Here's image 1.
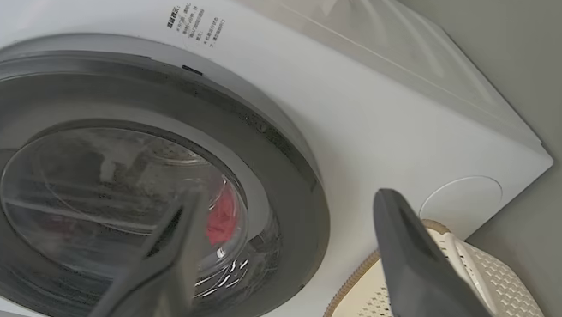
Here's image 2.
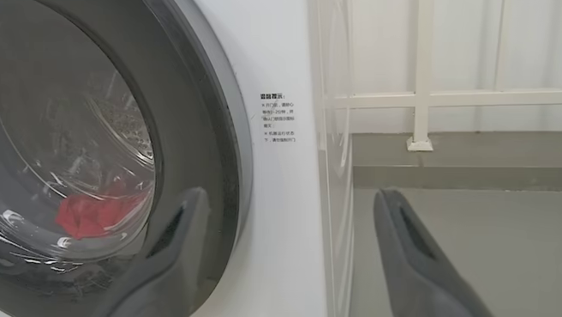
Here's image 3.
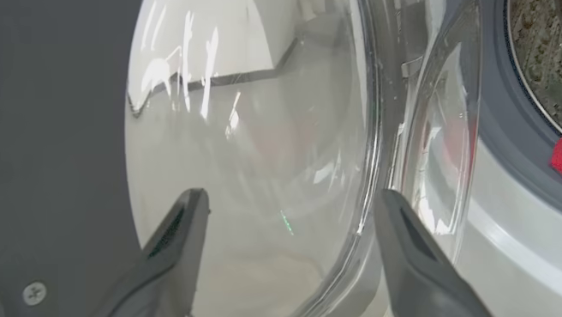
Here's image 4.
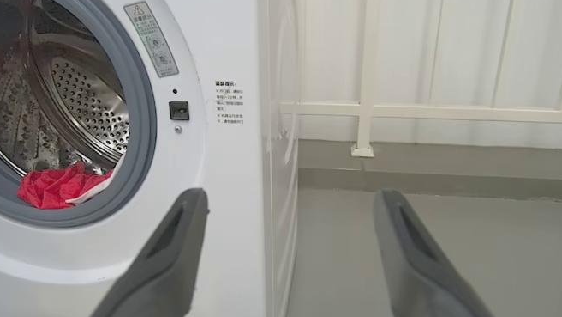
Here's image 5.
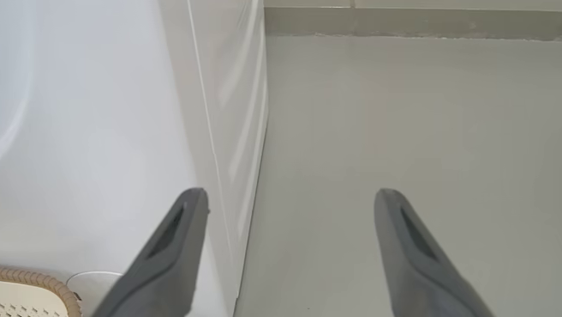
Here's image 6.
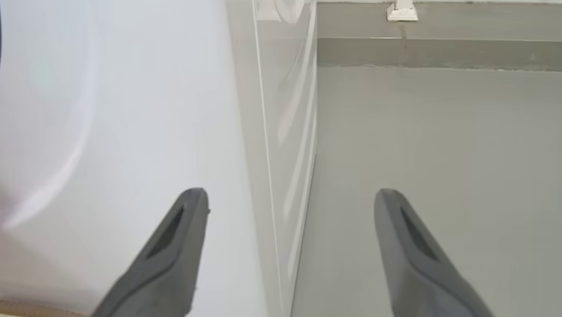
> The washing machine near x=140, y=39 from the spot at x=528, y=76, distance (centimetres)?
Around 102.5 cm.
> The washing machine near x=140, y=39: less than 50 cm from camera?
Yes.
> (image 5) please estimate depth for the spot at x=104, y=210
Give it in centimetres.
Around 34.2 cm.
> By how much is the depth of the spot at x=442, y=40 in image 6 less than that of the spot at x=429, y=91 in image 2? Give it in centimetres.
28.0 cm.
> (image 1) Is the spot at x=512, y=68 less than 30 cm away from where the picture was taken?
No.
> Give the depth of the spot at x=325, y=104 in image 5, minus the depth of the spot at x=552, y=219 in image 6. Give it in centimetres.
22.6 cm.
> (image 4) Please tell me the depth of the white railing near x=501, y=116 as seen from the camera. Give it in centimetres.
Around 135.0 cm.
